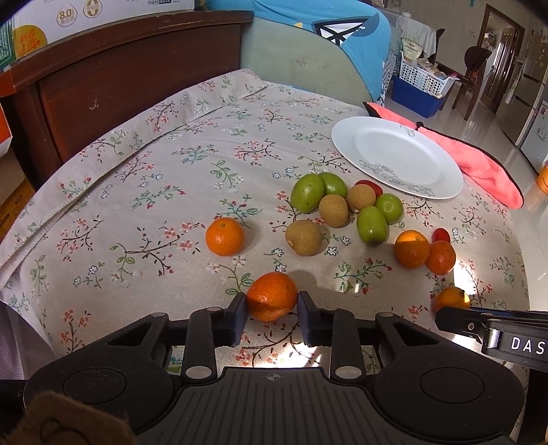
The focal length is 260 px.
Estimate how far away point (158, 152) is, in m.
0.290
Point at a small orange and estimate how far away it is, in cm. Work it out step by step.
Location: (273, 294)
Edge pixels: (260, 276), (281, 316)
Size in the image = √((281 - 260)² + (316 - 276)²) = 45 px
Real size ≈ 2.6 cm
Distance = focal length × real size / size in the image = 260 × 2.6 / 45 = 15.0 cm
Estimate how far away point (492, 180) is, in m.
0.310
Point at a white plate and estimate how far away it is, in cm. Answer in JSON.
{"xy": [387, 150], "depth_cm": 32.8}
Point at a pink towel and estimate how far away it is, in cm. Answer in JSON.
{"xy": [476, 163], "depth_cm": 31.7}
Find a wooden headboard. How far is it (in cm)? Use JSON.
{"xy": [82, 105], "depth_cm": 20.8}
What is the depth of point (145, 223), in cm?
20.9
